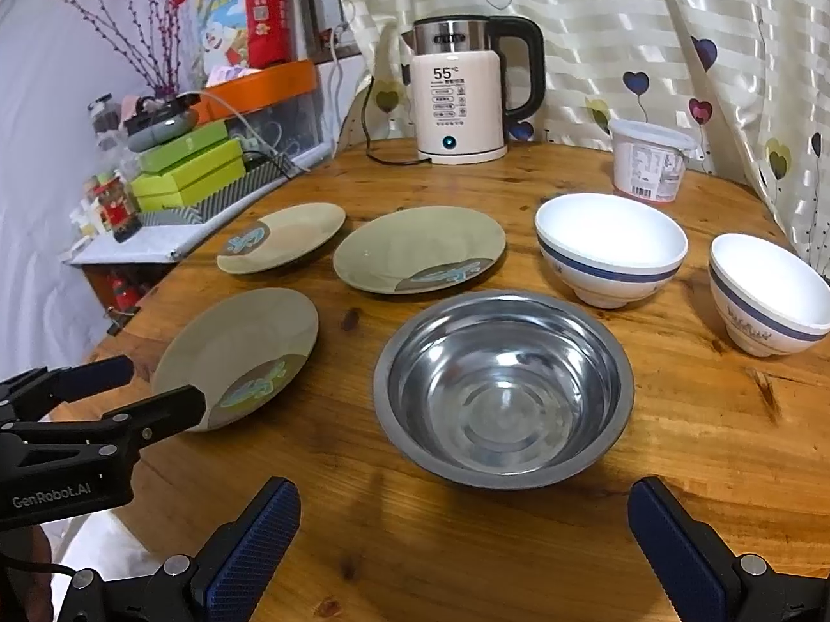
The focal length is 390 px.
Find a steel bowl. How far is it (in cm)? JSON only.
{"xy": [499, 389], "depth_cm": 23.0}
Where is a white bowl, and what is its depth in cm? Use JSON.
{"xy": [613, 248], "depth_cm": 28.2}
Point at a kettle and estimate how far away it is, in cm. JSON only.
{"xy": [456, 72], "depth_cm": 43.5}
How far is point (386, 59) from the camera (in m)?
0.556
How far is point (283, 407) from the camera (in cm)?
23.7
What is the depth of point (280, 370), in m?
0.247
